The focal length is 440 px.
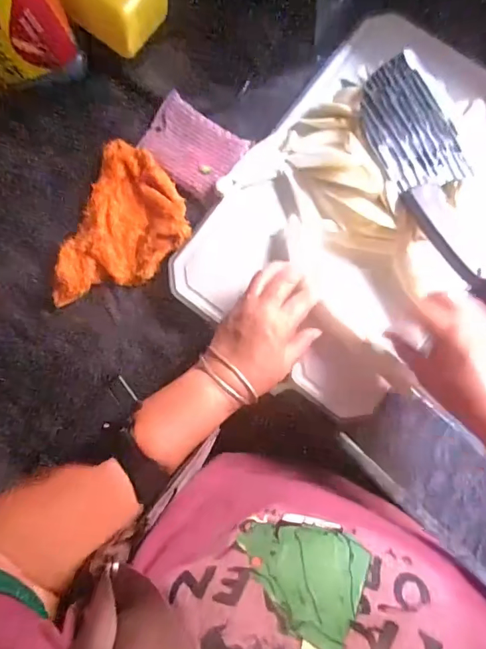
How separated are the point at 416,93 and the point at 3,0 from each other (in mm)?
388

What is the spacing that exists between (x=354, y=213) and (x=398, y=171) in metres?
0.053

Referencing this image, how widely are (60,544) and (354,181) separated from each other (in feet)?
1.280

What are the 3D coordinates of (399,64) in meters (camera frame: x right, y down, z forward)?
(0.151, -0.251, 0.431)

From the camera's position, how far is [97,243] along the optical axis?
47.3cm

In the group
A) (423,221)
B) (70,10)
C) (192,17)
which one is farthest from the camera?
(192,17)

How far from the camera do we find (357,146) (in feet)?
1.409

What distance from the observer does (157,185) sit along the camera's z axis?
468 millimetres

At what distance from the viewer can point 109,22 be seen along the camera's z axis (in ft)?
1.461

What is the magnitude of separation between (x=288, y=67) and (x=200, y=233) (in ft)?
0.700

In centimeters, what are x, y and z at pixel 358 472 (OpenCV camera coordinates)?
(11.6, 14.8, 44.5)

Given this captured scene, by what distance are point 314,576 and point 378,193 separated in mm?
328

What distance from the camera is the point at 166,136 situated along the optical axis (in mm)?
483

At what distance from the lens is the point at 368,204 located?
1.399 ft

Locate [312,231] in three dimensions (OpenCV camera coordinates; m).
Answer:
(0.069, -0.093, 0.444)

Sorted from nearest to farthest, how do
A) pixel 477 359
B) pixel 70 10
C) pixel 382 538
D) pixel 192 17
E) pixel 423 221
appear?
pixel 382 538
pixel 477 359
pixel 423 221
pixel 70 10
pixel 192 17

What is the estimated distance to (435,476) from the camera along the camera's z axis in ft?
1.421

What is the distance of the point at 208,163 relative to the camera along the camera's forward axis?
1.559ft

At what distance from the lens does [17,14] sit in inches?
16.17

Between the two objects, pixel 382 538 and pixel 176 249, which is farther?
pixel 176 249

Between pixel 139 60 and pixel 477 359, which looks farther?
pixel 139 60

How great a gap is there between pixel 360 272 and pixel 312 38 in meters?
0.267

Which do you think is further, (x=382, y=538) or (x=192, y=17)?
(x=192, y=17)
